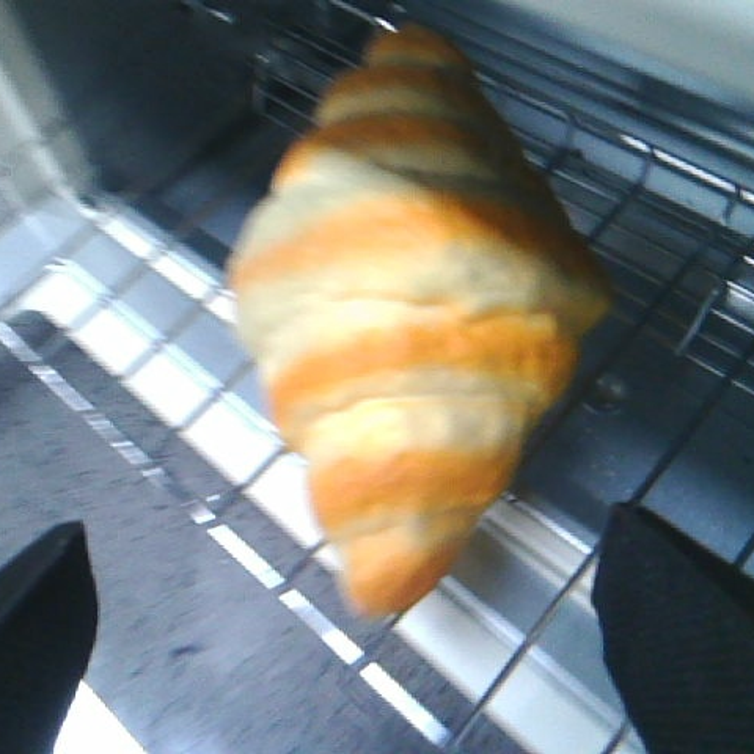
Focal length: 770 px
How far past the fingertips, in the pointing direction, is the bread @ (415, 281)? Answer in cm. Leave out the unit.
5.6

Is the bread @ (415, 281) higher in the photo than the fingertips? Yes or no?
yes

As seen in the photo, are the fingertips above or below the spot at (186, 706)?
above

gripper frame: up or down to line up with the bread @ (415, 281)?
up

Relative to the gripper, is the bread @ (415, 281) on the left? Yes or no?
no

